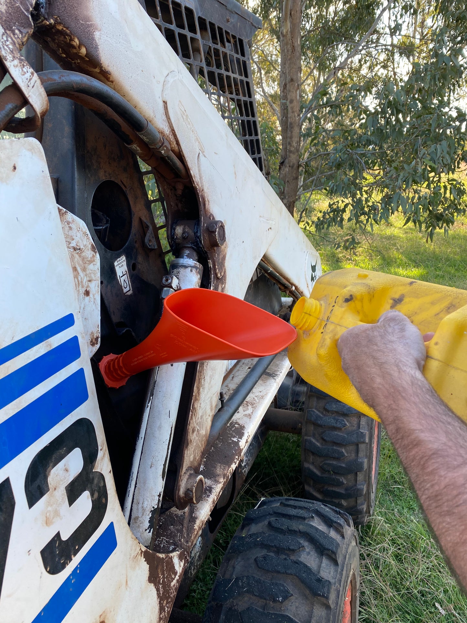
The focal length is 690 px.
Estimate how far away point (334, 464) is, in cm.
178.5
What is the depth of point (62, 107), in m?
1.137
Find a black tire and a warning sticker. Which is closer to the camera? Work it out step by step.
Black tire: at (340, 455), depth ≈ 177.7 cm
Warning sticker: at (123, 274), depth ≈ 127.3 cm
Depths: 127.3 < 177.7
Answer: warning sticker
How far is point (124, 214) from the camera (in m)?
1.300
